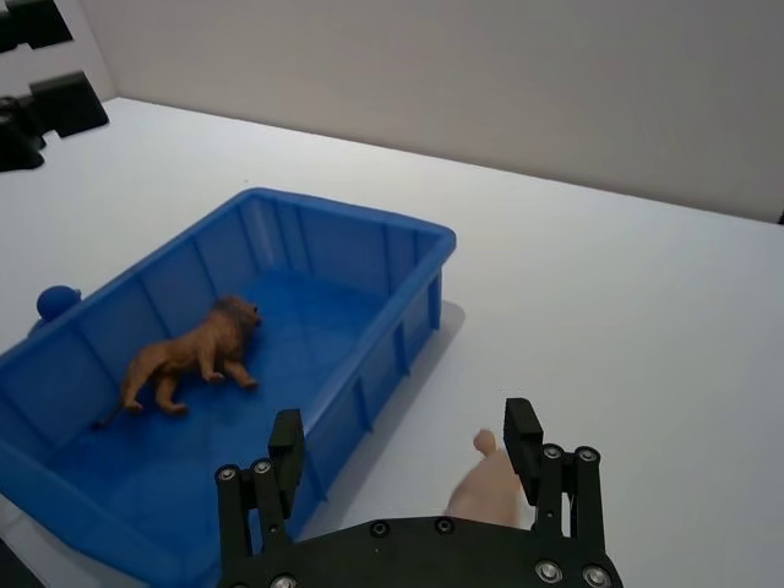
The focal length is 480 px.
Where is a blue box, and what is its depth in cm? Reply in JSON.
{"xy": [341, 278], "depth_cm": 37.9}
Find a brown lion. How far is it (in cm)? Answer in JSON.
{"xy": [216, 342], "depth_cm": 30.4}
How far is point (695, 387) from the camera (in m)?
0.291
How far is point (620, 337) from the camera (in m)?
0.327
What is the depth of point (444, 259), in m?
0.296
